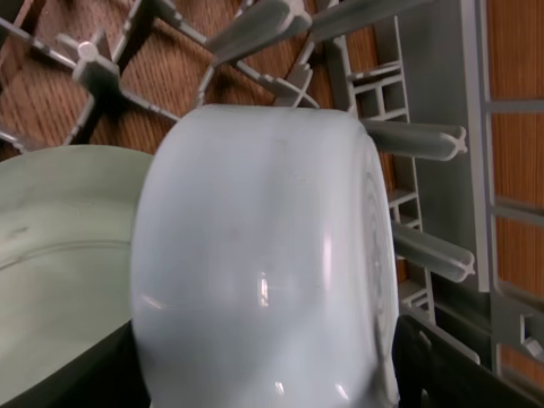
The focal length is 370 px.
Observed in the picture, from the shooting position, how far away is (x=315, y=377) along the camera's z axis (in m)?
0.075

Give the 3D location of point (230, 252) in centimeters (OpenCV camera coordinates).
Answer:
(-0.8, 1.0, 7.6)

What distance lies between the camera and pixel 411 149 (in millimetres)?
142

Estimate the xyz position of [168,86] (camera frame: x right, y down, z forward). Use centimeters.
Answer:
(-5.0, -5.6, 17.7)

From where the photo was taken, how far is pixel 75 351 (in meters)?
0.090

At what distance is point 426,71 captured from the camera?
0.621 feet

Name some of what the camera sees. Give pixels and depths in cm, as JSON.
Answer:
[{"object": "small light blue dish", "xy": [265, 261], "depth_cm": 7.4}, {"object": "pale green bowl", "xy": [15, 261], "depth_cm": 8.2}]

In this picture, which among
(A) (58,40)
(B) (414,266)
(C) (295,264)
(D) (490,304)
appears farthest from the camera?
(B) (414,266)

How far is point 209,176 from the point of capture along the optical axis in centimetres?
8.0

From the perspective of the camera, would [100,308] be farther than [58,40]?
No

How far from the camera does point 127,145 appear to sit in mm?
176

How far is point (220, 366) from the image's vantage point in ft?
0.248

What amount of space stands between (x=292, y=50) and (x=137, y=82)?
0.082 metres

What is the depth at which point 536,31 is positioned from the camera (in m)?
0.259

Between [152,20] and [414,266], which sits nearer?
[152,20]

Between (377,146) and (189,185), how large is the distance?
10.6 centimetres

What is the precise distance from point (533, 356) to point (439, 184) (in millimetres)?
104

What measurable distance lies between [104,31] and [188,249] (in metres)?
0.133
